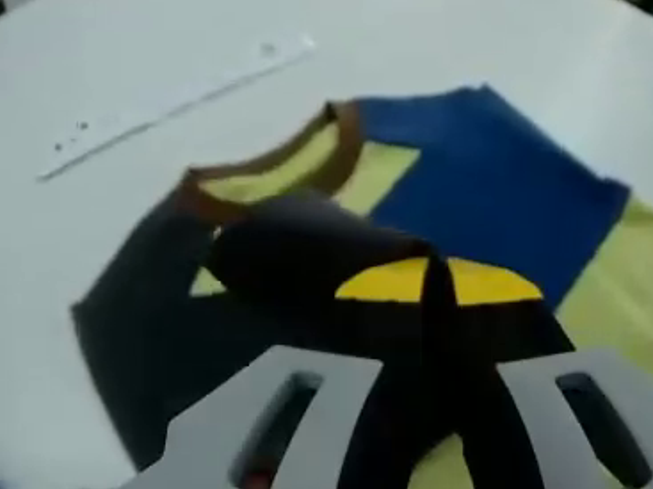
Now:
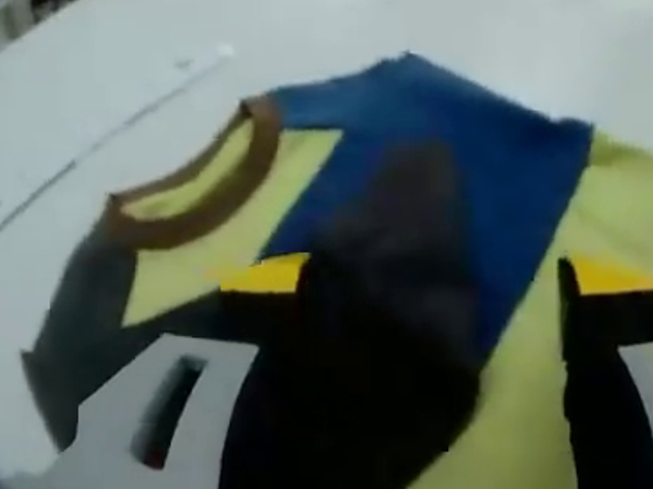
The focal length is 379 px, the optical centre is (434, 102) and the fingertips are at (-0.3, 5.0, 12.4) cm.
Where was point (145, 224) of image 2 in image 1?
[223, 205]
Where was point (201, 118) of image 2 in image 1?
[284, 110]
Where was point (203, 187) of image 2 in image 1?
[285, 181]
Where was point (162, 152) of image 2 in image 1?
[242, 134]
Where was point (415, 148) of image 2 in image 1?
[481, 180]
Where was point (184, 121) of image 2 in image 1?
[265, 108]
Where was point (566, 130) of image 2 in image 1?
[608, 188]
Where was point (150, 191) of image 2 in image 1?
[231, 172]
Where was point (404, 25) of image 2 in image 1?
[482, 53]
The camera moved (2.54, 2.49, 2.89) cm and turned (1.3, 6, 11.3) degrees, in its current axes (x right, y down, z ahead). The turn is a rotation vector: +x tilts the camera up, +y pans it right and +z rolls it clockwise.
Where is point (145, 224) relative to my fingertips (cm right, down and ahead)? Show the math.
Same point in image 1: (223, 205)
Lens distortion: too large to triangulate
Estimated depth ≈ 15.0 cm
Right of the camera ≈ -15.5 cm
Down from the camera ≈ 6.5 cm
Offset = (right, down, depth) - fingertips = (-15.5, 6.5, 15.0) - (-0.3, 5.0, 12.4) = (-15.2, 1.5, 2.6) cm
Would closing now pinch that exact spot? no
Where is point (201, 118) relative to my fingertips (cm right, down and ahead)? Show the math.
Same point in image 1: (284, 110)
Lens distortion: too large to triangulate
Estimated depth ≈ 22.8 cm
Right of the camera ≈ -16.2 cm
Down from the camera ≈ 1.1 cm
Offset = (right, down, depth) - fingertips = (-16.2, 1.1, 22.8) - (-0.3, 5.0, 12.4) = (-15.9, -3.9, 10.4) cm
Would closing now pinch that exact spot? no
